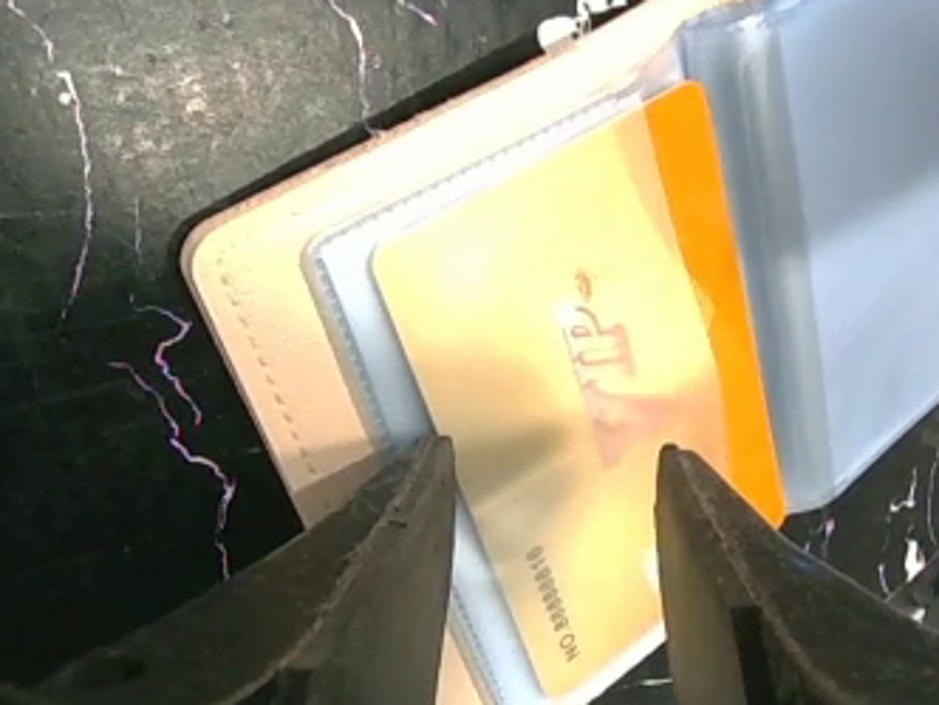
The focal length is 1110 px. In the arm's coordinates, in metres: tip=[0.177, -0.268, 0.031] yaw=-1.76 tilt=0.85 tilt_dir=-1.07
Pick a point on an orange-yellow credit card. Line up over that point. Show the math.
Orange-yellow credit card: pixel (569, 312)
Spot straight below the gripper: (511, 447)
Offset right in the picture ~ 0.010 m
Offset up in the picture ~ 0.018 m
Picture right, in the arm's axes = (cos(yaw), sin(yaw)) = (cos(-1.76), sin(-1.76)) = (-0.188, -0.982)
Picture up, in the arm's axes = (-sin(yaw), cos(yaw)) = (0.982, -0.188)
Move = offset right * picture right + offset up * picture up = 0.010 * (-0.188, -0.982) + 0.018 * (0.982, -0.188) = (0.016, -0.013) m
Goal = tip + move = (0.177, -0.268) + (0.016, -0.013) = (0.193, -0.281) m
Distance to move = sqrt(0.016**2 + (-0.013)**2) = 0.021 m
Lined up already (within 0.02 m)? 0.021 >= 0.02, so no
